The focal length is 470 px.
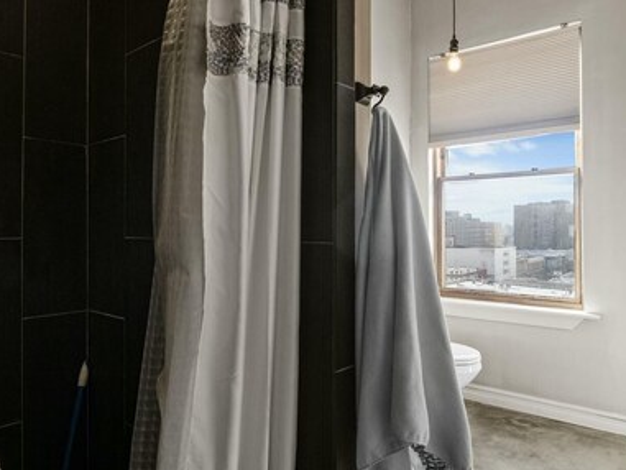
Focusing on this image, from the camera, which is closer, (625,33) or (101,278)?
(101,278)

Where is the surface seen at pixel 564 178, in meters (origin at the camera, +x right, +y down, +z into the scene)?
(1.53, -0.34, 2.72)

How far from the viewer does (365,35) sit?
1.02 metres

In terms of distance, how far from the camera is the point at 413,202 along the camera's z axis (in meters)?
0.99

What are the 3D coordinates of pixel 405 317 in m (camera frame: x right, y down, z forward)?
(0.19, 0.17, 0.92)

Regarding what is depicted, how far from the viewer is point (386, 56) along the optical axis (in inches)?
123

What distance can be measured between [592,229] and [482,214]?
2.40 feet

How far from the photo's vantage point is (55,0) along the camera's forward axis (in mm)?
1468

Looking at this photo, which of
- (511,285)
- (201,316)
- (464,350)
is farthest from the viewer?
(511,285)

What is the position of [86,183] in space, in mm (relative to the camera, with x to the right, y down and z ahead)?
(-678, -155, 1512)

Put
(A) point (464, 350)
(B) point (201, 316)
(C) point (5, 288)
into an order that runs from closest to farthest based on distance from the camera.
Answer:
(B) point (201, 316) → (C) point (5, 288) → (A) point (464, 350)

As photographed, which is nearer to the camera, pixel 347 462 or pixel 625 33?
pixel 347 462

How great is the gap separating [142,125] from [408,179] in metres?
0.74

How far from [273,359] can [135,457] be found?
329mm

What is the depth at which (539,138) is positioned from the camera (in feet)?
9.27

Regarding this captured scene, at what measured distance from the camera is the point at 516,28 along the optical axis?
9.25ft

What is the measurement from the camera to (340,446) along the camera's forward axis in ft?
3.04

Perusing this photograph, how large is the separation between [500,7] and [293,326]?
9.25 feet

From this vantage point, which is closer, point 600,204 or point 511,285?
point 600,204

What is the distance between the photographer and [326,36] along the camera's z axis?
969mm

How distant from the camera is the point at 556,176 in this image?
2.75 metres

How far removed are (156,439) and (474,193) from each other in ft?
8.87

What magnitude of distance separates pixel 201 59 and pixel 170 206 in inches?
10.9
